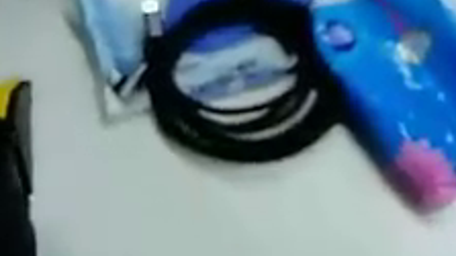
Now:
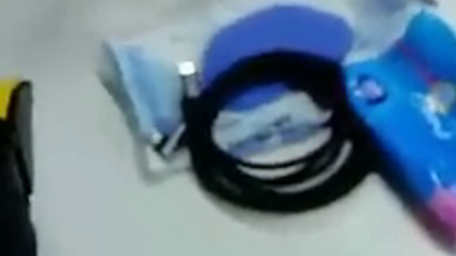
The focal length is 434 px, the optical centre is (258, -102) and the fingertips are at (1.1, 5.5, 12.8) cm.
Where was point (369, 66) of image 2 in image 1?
[338, 11]
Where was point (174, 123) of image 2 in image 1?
[135, 63]
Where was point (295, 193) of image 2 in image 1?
[257, 141]
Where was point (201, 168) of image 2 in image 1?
[160, 111]
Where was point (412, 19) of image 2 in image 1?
out of view
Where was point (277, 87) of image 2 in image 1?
[242, 29]
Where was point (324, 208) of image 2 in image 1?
[287, 159]
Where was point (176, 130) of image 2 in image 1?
[137, 70]
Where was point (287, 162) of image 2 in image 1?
[249, 108]
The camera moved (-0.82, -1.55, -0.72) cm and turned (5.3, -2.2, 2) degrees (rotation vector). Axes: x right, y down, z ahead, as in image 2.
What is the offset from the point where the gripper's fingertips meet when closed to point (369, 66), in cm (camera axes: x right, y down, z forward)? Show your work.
Same point in image 1: (338, 11)
Lens distortion: too large to triangulate
Estimated depth ≈ 23.4 cm
Right of the camera ≈ 6.4 cm
Down from the camera ≈ 9.8 cm
From the fingertips = (right, down, depth) − fingertips = (6.4, 9.8, 23.4) − (1.1, 5.5, 12.8) = (5.3, 4.3, 10.6) cm
Between the fingers? no
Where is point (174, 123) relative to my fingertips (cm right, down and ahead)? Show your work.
Same point in image 1: (135, 63)
Lens distortion: noticeable, but triangulation still works here
Corrected for the turn = (135, 63) rotated by (-5.3, 2.2, -2) degrees = (155, 113)
Parallax in x = 155 − 174 = -19 px
Pixels from centre = 155 − 258 = -103 px
Depth = (focal length × move right − pixels from centre × move ahead) ÷ parallax = (434 × (-0.82) − (-103) × (-0.72)) ÷ (-19) = (-355.88 − 74.16) ÷ (-19) = -430.04 ÷ (-19) = 22.6 cm
Right of the camera ≈ -4.9 cm
Down from the camera ≈ 13.1 cm
From the fingertips = (right, down, depth) − fingertips = (-4.9, 13.1, 22.6) − (1.1, 5.5, 12.8) = (-6.0, 7.6, 9.8) cm
Between the fingers? no
